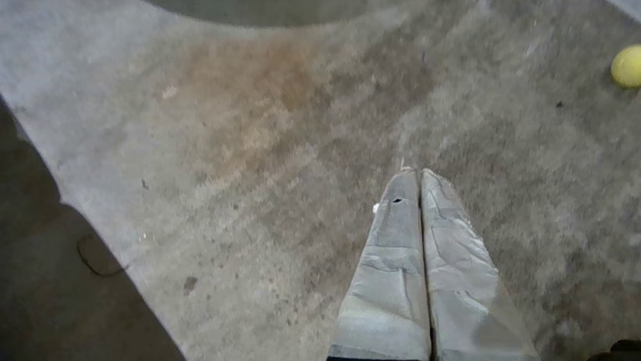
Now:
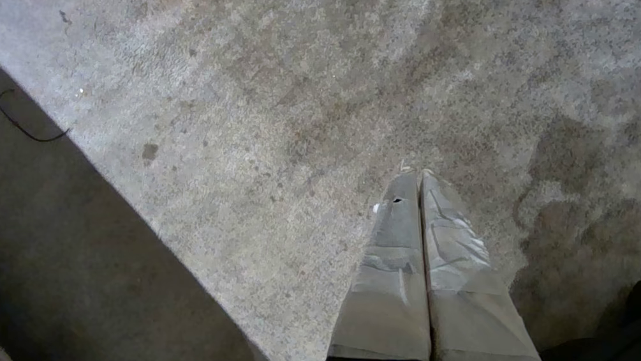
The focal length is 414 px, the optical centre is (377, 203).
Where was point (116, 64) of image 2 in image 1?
[175, 217]
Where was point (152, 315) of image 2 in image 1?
out of view
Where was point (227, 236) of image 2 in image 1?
[246, 357]
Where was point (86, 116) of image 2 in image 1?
[144, 255]
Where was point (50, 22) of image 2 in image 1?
[132, 187]
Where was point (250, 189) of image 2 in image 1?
[270, 314]
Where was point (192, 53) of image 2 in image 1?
[235, 208]
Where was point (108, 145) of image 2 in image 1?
[157, 278]
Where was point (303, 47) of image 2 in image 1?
[320, 202]
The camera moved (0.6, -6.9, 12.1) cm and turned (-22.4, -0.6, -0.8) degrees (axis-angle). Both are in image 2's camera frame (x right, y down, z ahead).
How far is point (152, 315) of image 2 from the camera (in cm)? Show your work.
Match in image 1: out of view, so can't triangulate
Depth ≈ 57.0 cm
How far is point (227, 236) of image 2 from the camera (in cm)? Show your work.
Match in image 1: (246, 357)
Lens distortion: small
Corrected for the turn = (246, 357) rotated by (22.4, 0.6, 0.8) degrees = (258, 187)
Parallax in y = 187 - 236 = -49 px
Pixels from centre = 187 - 203 = -16 px
Depth = (focal length · move down - pixels from centre · move ahead) / parallax = (414 · (-6.9) - (-16) · 12.1) / (-49) = (-2856.6 - (-193.6)) / (-49) = -2663 / (-49) = 54.3 cm
